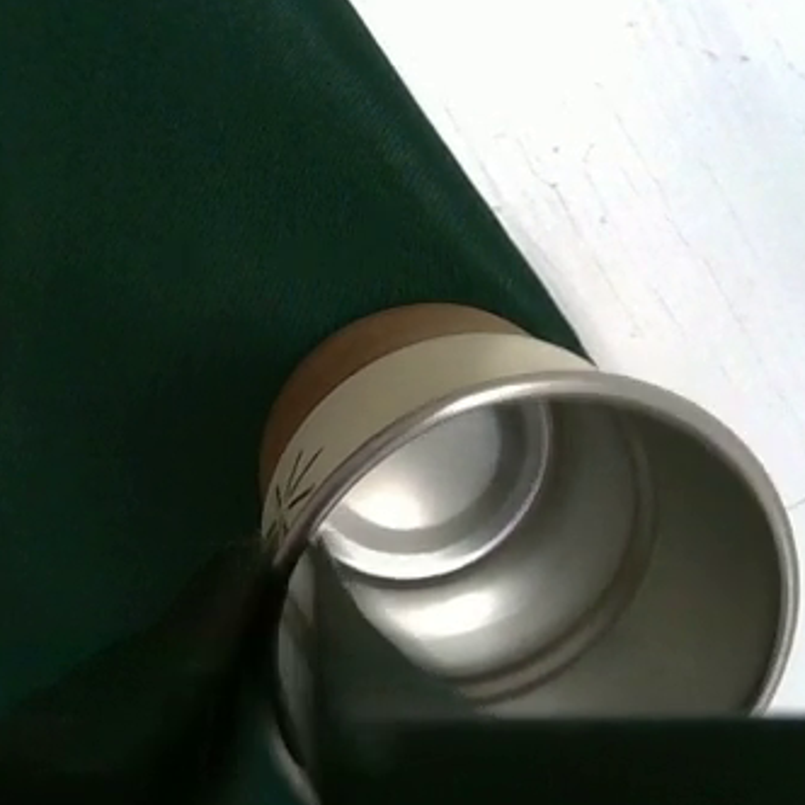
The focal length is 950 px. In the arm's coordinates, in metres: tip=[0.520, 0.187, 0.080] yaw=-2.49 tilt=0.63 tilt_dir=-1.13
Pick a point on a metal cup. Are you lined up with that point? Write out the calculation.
Metal cup: pixel (541, 520)
Spot straight below the gripper: (278, 554)
Gap right in the picture: about 0.059 m
Gap up in the picture: about -0.011 m (measured in the arm's xy plane; from this camera angle, the point appears above the landing spot)
Picture right, in the arm's axes = (cos(yaw), sin(yaw)) = (cos(-2.49), sin(-2.49)) = (-0.795, -0.606)
Picture up, in the arm's axes = (-sin(yaw), cos(yaw)) = (0.606, -0.795)
Move = gap right * picture right + gap up * picture up = 0.059 * (-0.795, -0.606) + (-0.011) * (0.606, -0.795) = (-0.054, -0.027) m
Target = tip + move = (0.520, 0.187) + (-0.054, -0.027) = (0.466, 0.160) m
Distance to move = sqrt((-0.054)^2 + (-0.027)^2) = 0.060 m
Lined up (within 0.02 m)? 0.060 >= 0.02, so no
